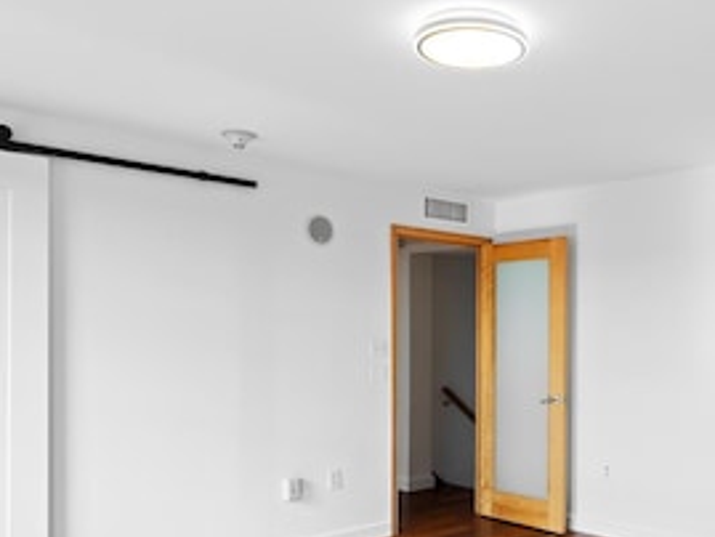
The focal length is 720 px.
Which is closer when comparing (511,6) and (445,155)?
(511,6)

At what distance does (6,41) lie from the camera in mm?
3094

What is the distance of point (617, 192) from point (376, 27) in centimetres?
281

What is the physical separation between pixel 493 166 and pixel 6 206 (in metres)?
2.59

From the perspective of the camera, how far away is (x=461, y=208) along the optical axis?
556 cm

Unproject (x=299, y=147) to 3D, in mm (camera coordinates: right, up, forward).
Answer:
(-276, 673, 4401)

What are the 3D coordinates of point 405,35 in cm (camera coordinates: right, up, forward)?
(21, 83, 272)

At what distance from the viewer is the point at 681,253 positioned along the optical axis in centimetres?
437

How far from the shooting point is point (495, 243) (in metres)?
5.61

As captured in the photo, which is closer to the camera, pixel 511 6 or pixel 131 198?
pixel 511 6

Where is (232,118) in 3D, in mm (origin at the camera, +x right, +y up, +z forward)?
(-561, 726, 3918)

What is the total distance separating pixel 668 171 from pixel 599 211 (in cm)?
61

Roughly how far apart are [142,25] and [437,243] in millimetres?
3172

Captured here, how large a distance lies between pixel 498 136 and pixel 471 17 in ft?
5.02

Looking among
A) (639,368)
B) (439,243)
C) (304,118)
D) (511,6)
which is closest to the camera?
(511,6)

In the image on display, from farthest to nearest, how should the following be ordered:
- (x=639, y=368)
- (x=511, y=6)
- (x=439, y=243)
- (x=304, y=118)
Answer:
(x=439, y=243)
(x=639, y=368)
(x=304, y=118)
(x=511, y=6)

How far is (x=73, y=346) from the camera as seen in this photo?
4047 millimetres

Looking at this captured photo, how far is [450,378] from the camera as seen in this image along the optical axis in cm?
689

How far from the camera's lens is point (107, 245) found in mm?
4182

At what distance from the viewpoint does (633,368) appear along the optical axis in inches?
181

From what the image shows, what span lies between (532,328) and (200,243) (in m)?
2.40

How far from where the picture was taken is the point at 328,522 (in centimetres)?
473

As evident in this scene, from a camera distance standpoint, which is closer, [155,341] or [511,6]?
[511,6]
